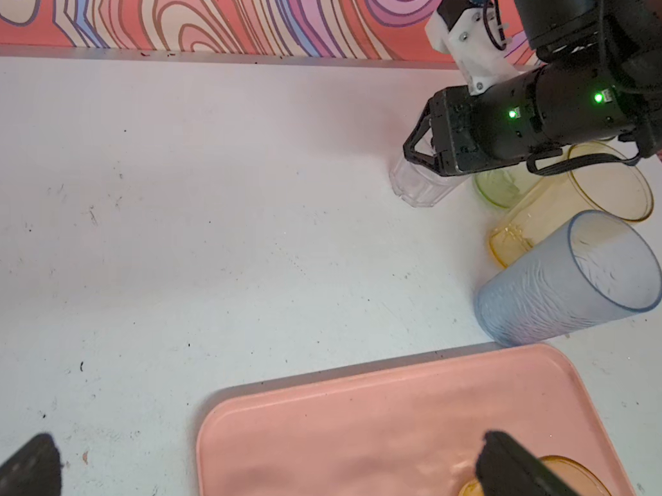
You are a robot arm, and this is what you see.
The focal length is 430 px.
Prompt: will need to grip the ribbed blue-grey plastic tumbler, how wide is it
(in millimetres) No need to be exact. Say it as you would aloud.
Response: Seventy-eight millimetres.

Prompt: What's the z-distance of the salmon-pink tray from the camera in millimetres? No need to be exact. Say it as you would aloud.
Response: Three hundred sixty millimetres.

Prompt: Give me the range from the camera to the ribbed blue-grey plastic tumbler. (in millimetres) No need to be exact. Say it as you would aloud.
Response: Three hundred forty-nine millimetres.

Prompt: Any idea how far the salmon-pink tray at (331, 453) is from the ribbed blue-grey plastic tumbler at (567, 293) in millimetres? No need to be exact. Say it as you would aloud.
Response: Two hundred twenty-seven millimetres.

